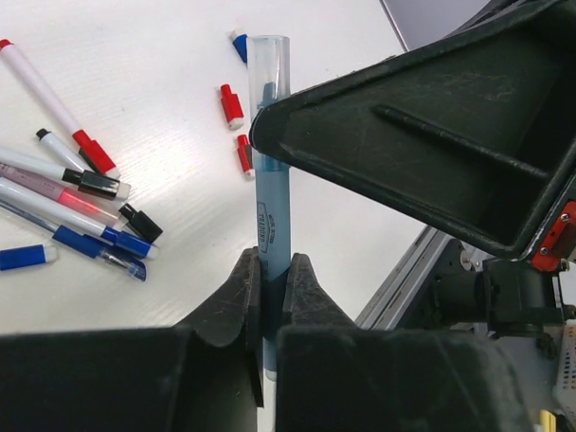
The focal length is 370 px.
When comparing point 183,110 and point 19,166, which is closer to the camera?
point 19,166

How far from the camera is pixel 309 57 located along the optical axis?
430 millimetres

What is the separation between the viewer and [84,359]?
0.107 feet

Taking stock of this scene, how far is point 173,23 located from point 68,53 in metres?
0.098

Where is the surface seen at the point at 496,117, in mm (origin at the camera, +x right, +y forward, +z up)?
(59, 104, 28)

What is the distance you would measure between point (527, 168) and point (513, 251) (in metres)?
0.023

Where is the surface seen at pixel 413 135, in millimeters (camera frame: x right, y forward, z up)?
(36, 104, 23)

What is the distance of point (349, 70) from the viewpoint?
47.1 centimetres

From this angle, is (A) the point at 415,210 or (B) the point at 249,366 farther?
(A) the point at 415,210

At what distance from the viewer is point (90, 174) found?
24.4 centimetres

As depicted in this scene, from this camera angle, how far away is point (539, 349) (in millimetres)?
640

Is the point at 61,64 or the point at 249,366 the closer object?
the point at 249,366

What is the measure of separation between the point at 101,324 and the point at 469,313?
0.387 meters

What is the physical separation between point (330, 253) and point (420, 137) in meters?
0.293

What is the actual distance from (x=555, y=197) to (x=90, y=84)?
29.7cm

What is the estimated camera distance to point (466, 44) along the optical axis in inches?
3.73

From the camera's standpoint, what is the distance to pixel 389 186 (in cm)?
10.8

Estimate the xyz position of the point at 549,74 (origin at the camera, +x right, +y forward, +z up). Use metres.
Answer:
(0.072, 0.100, 0.039)

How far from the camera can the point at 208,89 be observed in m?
0.337

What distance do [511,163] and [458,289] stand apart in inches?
15.29

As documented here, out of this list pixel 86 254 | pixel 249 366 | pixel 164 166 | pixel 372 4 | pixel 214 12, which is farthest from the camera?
pixel 372 4

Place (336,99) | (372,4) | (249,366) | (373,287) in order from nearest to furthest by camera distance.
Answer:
(249,366) < (336,99) < (373,287) < (372,4)

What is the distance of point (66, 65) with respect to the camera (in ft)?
0.879
